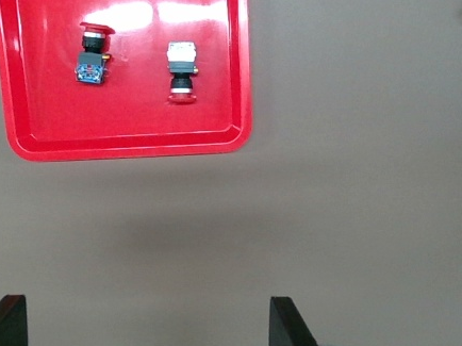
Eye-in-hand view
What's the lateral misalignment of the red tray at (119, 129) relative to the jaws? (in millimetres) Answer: left 69
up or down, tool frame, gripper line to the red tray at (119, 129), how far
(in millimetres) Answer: up 54
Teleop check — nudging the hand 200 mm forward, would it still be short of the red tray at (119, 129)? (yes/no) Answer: Yes.
